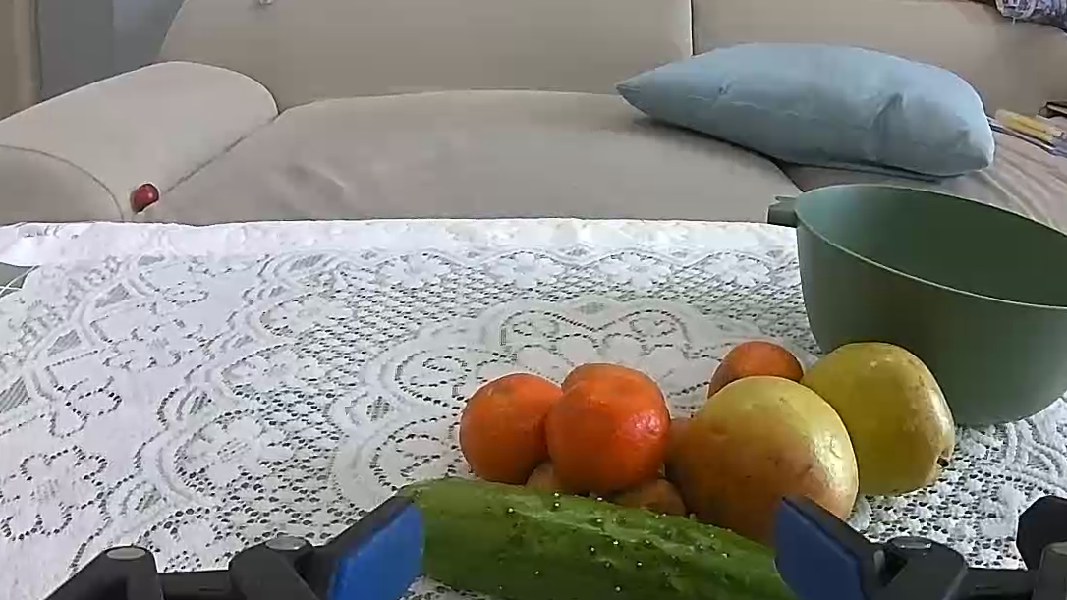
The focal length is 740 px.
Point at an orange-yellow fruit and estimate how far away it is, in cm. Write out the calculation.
Location: (753, 357)
Edge pixels: (715, 371), (796, 357)
Apparent span = sqrt((796 - 715)^2 + (371 - 357)^2) = 82 px
Actual span: about 3.7 cm
Depth = focal length * actual span / apparent span = 740 * 3.7 / 82 = 33.4 cm
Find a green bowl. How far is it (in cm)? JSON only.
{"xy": [1037, 309], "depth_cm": 28.0}
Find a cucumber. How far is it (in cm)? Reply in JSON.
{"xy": [633, 571], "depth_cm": 21.5}
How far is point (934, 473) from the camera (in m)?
0.273
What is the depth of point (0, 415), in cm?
30.1
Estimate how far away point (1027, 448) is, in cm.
33.0
